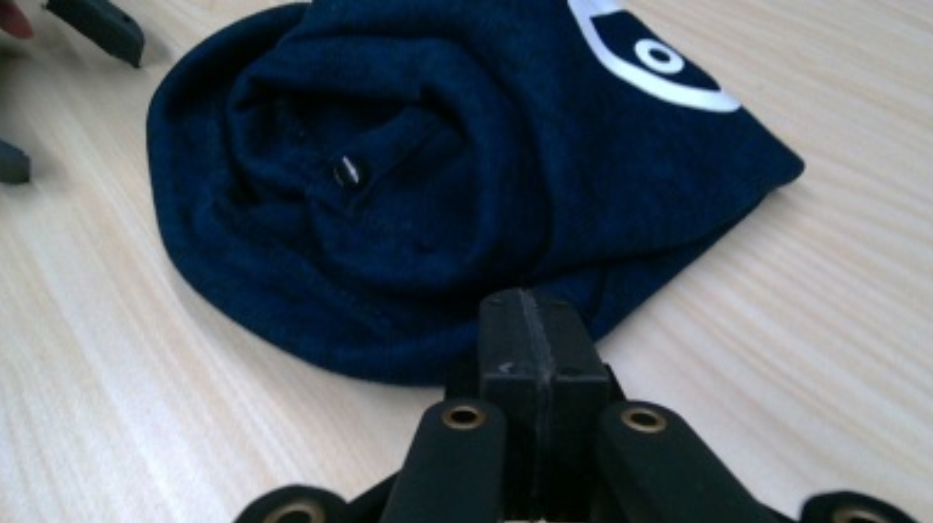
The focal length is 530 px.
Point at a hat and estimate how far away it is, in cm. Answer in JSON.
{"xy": [422, 152], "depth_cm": 18.7}
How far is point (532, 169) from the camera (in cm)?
17.7
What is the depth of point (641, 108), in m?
0.20
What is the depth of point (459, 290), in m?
0.17
